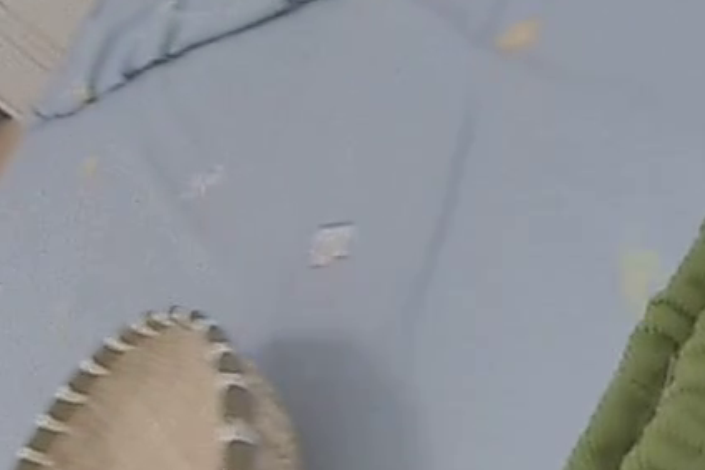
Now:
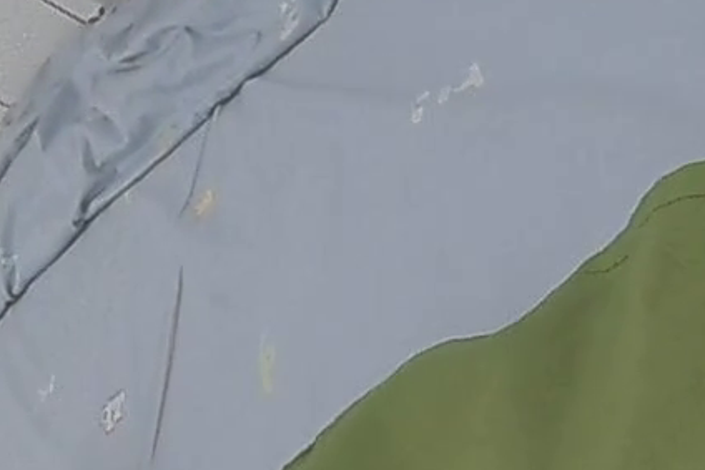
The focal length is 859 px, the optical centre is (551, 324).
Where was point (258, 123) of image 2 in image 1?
out of view
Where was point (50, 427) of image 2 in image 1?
[212, 230]
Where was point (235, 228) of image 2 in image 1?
[575, 85]
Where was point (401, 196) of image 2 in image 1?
out of view
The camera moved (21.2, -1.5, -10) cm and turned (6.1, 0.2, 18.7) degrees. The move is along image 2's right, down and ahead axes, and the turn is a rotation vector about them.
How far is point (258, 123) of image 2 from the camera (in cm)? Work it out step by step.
In image 1: out of view, so can't triangulate
Estimated depth: about 67.1 cm
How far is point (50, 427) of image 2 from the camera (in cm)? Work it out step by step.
In image 1: (212, 230)
Lens distortion: too large to triangulate
Estimated depth: about 75.9 cm
